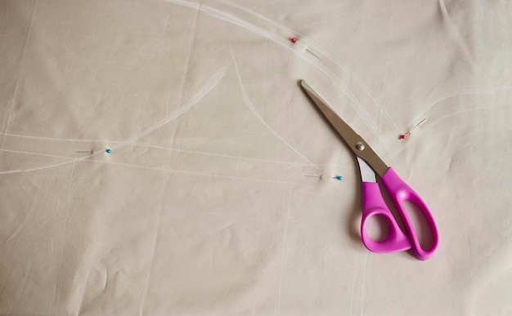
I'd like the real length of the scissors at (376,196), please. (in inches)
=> Measured along its longest side, the scissors at (376,196) is about 8.4 inches.
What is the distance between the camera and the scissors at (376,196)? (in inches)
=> Looking through the camera, the scissors at (376,196) is about 22.1 inches away.
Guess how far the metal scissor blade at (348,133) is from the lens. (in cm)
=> From the lens, the metal scissor blade at (348,133) is about 57.7 centimeters away.
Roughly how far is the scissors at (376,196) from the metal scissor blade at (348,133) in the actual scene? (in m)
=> Measured point to point, the scissors at (376,196) and the metal scissor blade at (348,133) are 0.069 meters apart.
